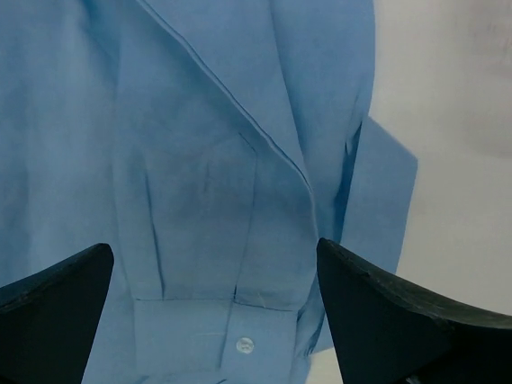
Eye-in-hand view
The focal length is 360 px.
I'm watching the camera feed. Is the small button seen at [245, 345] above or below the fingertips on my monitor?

below

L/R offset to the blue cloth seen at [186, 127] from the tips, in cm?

1.8 centimeters to the left

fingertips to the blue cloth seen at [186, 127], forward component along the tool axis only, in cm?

9.0 centimeters

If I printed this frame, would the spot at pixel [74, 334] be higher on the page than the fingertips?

no

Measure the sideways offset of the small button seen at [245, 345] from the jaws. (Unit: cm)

1.8 centimeters to the right

